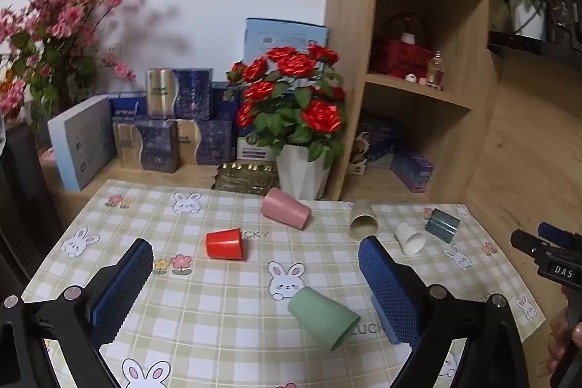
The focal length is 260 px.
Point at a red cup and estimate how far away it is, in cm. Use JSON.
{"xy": [225, 244], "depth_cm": 45.4}
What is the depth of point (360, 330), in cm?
34.0
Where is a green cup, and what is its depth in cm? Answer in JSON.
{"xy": [323, 316], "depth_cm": 31.4}
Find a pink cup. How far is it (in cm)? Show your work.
Pixel: (285, 209)
Opposite edges: (263, 198), (309, 221)
Apparent size = √((309 − 263)² + (221 − 198)²) = 51 px
Physical size ≈ 11.6 cm
Distance = focal length × physical size ÷ apparent size = 260 × 11.6 ÷ 51 = 59.1 cm
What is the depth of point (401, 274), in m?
0.08
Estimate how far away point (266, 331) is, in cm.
34.5
